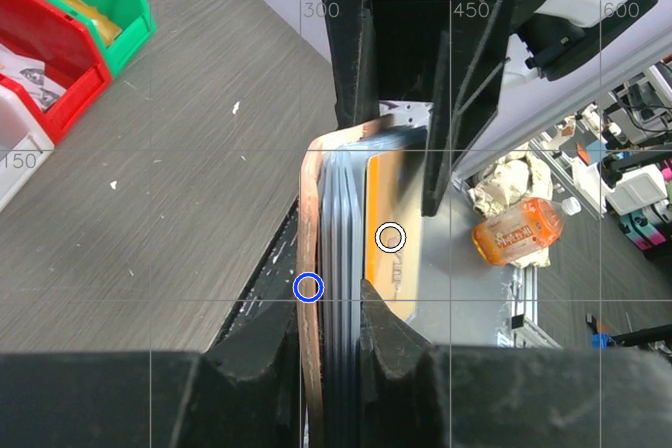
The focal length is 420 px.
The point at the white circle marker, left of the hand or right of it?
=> right
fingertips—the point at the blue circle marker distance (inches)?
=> 2.1 inches
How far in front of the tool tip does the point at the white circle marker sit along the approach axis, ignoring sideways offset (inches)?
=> 0.8 inches
